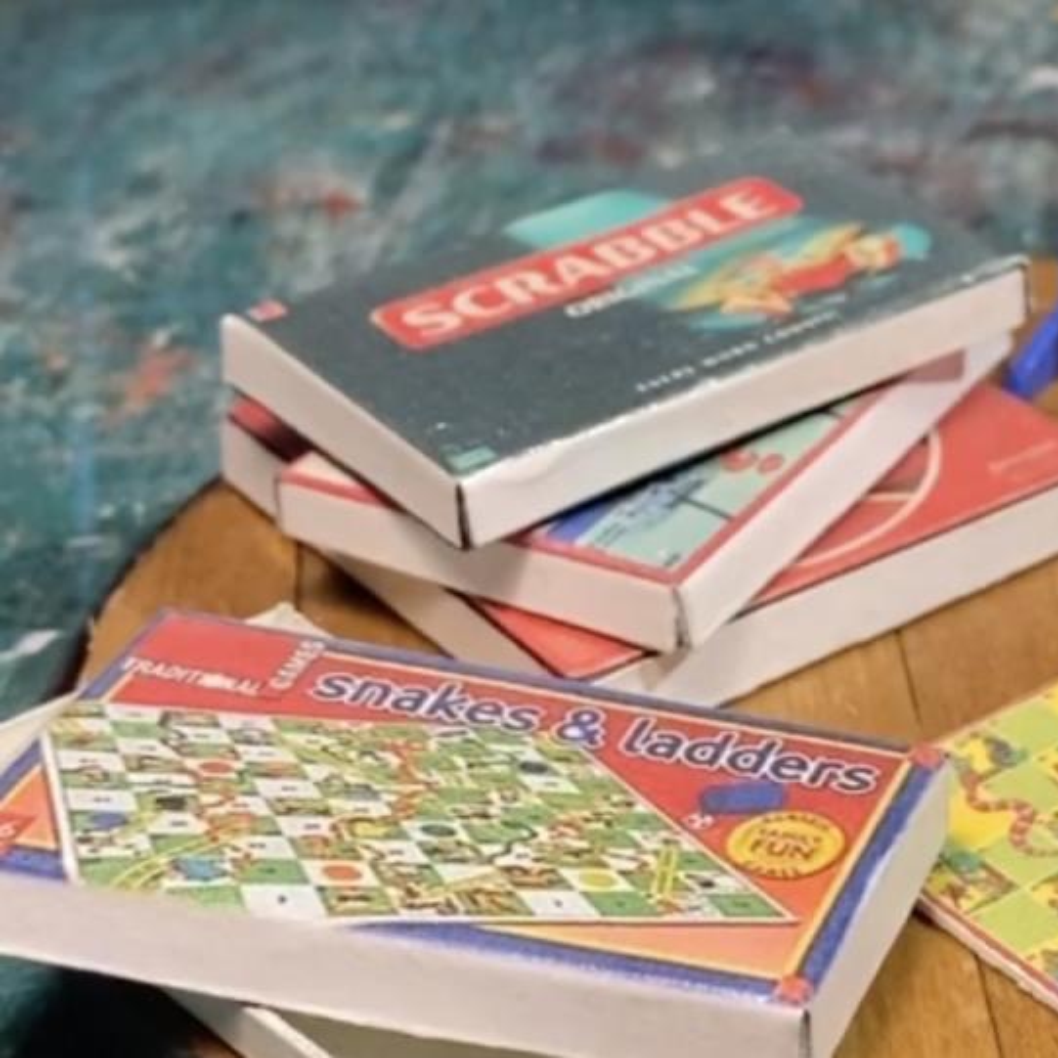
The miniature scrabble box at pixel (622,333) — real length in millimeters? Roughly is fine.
38

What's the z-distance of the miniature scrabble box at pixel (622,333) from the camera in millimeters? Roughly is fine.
195

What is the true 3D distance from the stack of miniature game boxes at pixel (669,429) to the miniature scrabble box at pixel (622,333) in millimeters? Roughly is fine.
8

